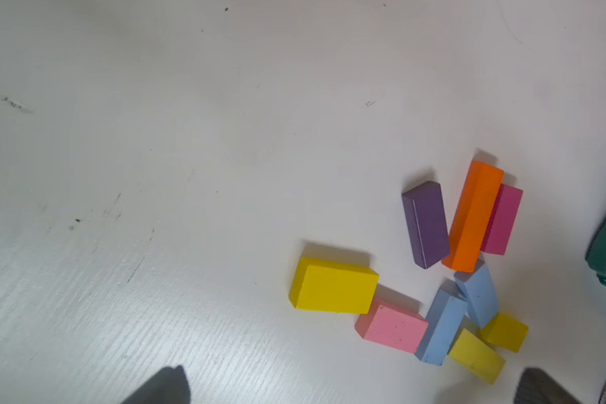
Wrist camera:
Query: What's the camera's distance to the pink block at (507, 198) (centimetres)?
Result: 30.4 cm
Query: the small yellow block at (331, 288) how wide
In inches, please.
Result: 1.3 in
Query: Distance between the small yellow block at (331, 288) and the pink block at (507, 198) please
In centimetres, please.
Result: 17.7 cm
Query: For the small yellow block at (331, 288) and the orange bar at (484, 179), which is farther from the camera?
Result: the orange bar
